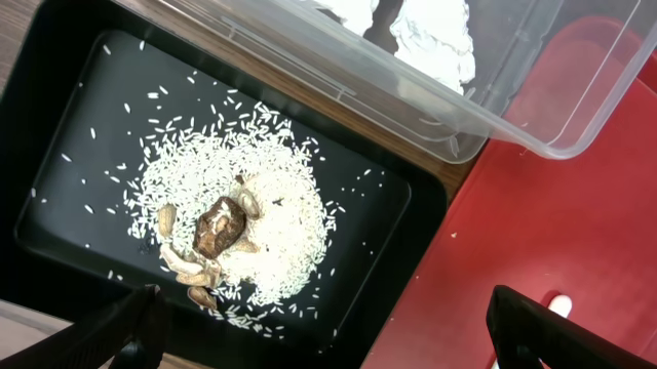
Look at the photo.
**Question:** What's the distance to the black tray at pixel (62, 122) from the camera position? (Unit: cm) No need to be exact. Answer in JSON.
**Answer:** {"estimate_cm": 22}

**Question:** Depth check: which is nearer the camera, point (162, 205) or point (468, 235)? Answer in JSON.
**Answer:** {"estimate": "point (162, 205)"}

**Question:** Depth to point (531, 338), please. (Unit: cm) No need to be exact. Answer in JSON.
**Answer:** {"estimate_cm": 8}

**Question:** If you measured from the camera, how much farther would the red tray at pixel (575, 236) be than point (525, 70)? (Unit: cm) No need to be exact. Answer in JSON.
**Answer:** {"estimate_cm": 5}

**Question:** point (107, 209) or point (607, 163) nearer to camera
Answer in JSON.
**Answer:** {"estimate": "point (107, 209)"}

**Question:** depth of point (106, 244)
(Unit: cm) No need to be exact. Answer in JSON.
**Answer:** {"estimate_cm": 24}

